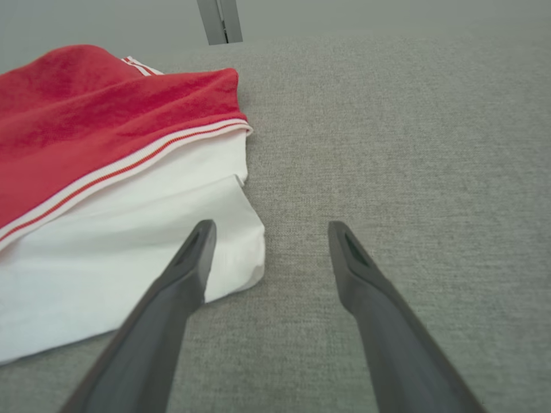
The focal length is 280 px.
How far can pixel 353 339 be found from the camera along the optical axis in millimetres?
103

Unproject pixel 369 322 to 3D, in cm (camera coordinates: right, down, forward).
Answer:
(2.5, 3.1, 7.7)

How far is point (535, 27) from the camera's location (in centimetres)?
25.7

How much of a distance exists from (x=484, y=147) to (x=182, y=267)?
166 millimetres

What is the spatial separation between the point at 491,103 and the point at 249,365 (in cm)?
20.5

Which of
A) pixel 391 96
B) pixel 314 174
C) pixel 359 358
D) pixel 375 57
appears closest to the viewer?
pixel 359 358

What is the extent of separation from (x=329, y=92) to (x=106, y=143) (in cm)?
15.3

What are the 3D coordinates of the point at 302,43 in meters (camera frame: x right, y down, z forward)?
(0.026, -0.162, 0.279)

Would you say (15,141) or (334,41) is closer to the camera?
(15,141)

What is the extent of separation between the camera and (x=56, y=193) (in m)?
0.14

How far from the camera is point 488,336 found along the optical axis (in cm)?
10.1

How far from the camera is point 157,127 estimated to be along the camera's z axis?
16.8cm

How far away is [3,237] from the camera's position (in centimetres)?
12.9

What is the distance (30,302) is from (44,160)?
8.8cm

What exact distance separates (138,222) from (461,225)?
14.5cm

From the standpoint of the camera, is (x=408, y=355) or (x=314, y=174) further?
(x=314, y=174)

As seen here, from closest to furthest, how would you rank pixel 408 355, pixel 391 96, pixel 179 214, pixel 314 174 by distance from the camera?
pixel 408 355 < pixel 179 214 < pixel 314 174 < pixel 391 96

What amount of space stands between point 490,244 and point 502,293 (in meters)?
0.02

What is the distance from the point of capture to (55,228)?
0.13 meters

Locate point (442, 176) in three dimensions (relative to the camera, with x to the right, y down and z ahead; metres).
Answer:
(0.084, -0.015, 0.145)

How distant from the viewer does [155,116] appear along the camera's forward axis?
0.17 meters

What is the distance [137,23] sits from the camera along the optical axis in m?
0.57
